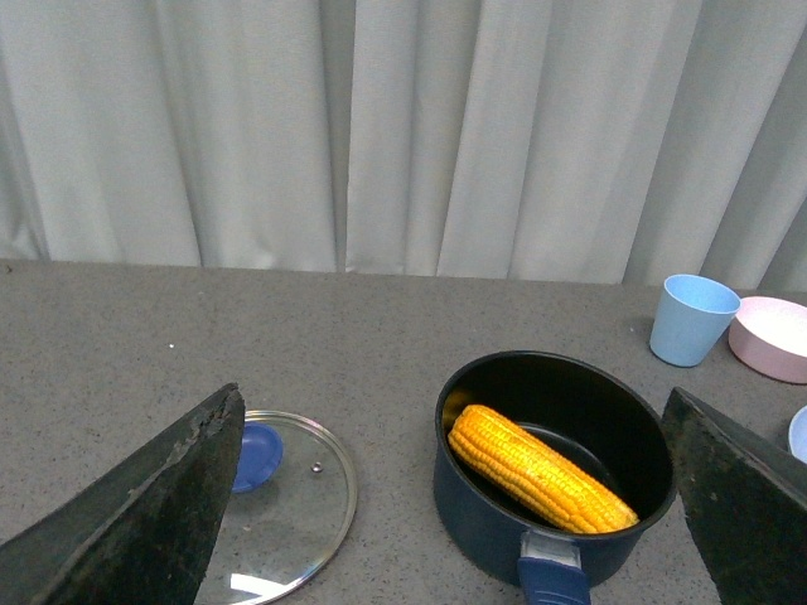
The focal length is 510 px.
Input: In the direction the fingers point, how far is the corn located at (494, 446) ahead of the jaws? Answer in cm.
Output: Along the gripper's pointing direction, the corn located at (494, 446) lies ahead of the fingertips by 19.3 cm.
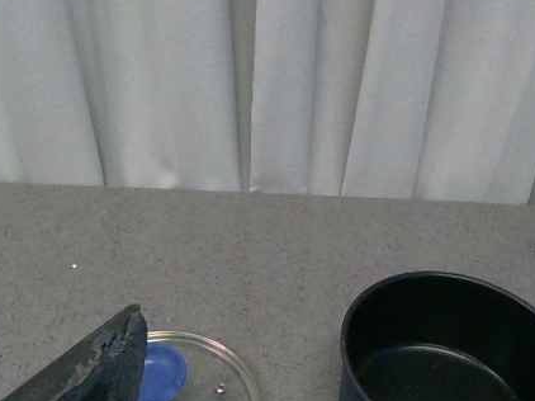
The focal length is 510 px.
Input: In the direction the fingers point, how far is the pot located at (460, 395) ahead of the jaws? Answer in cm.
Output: Along the gripper's pointing direction, the pot located at (460, 395) lies ahead of the fingertips by 21.8 cm.
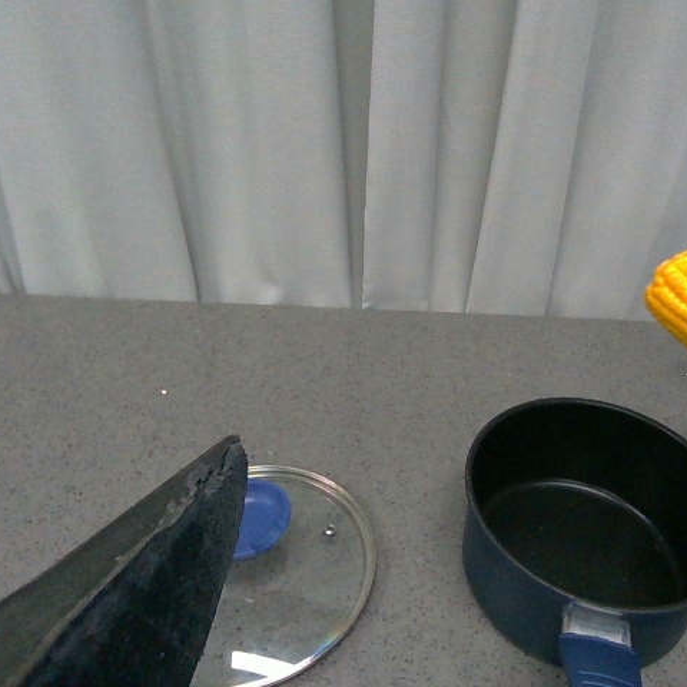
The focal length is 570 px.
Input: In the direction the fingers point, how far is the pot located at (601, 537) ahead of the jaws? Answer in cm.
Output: Along the gripper's pointing direction, the pot located at (601, 537) lies ahead of the fingertips by 22.0 cm.
